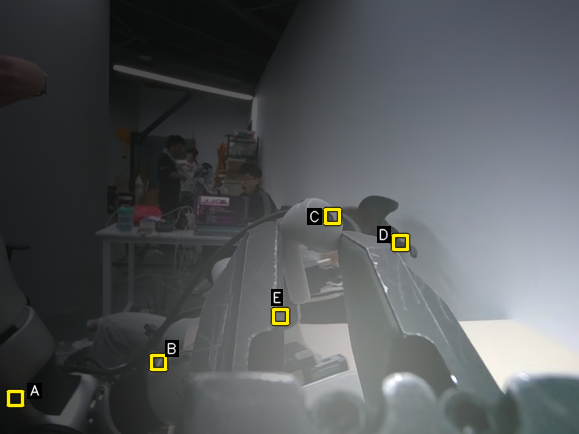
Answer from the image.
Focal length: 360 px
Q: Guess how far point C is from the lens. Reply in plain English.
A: Somewhere near 10cm.
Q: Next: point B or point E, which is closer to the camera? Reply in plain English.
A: The closer one is point E.
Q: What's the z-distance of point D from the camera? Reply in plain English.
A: Point D sits about 127cm away.
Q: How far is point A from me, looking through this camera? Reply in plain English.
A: Maybe 26cm.
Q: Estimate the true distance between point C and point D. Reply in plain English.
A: They're about 123cm apart.
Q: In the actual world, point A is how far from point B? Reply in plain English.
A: My estimate is 11cm.
